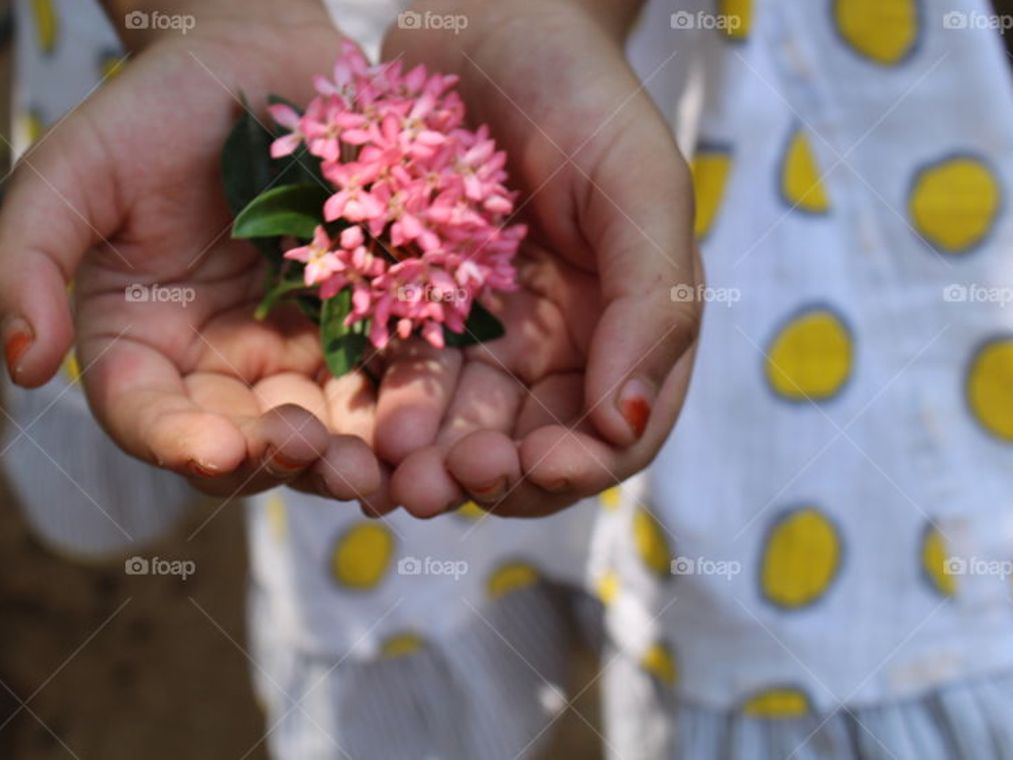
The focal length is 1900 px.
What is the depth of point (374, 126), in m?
0.385
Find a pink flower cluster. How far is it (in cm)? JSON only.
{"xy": [404, 198], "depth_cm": 38.2}
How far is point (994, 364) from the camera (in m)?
0.415
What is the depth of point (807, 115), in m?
0.428
